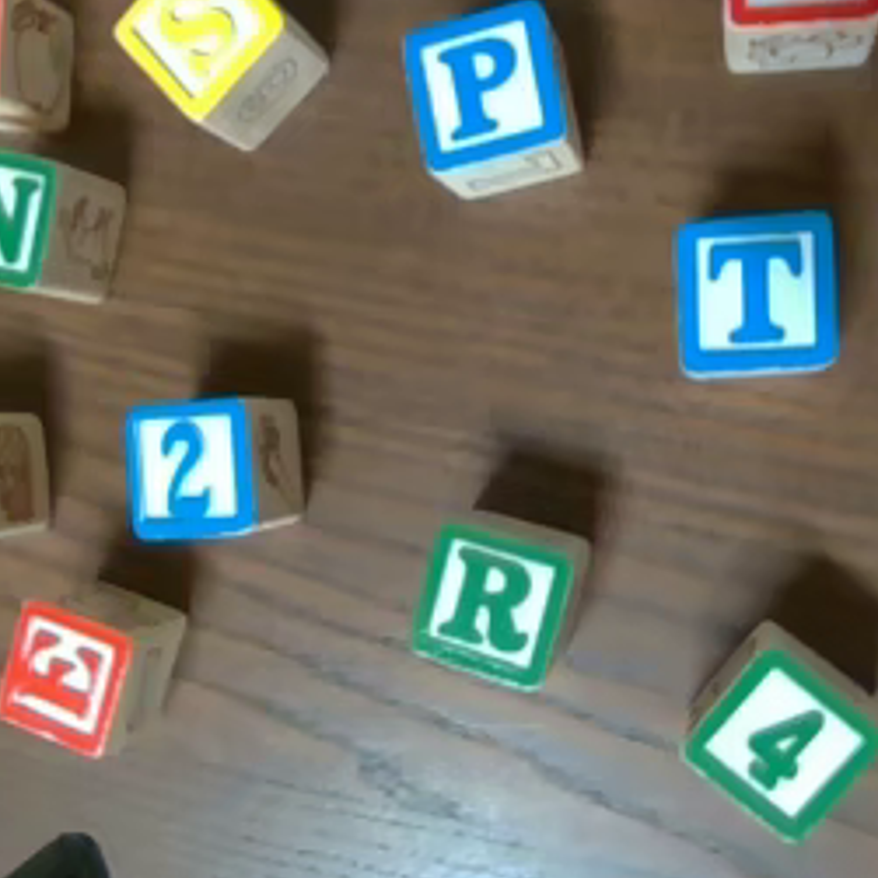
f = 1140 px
[request] What would you say the width of the green-edged cube seen at (x=501, y=589) is? Report lengths in millimetres. Reply in plain English.
[reply] Around 32 mm across.
[request] What depth does the camera see the yellow block seen at (x=204, y=22) at? Report lengths in millimetres. Reply in plain English.
[reply] Estimated at 245 mm.
